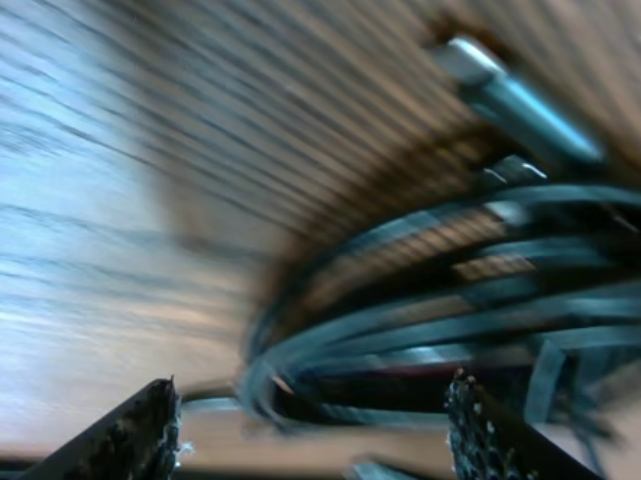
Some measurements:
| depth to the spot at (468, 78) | 0.070 metres |
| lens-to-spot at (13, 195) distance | 0.080 metres |
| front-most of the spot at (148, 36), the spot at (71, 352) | the spot at (148, 36) |
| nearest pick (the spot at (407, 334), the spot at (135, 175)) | the spot at (135, 175) |
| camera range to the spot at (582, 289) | 0.105 metres |
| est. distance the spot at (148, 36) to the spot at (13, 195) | 0.041 metres |
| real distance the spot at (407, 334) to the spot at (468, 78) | 0.071 metres |
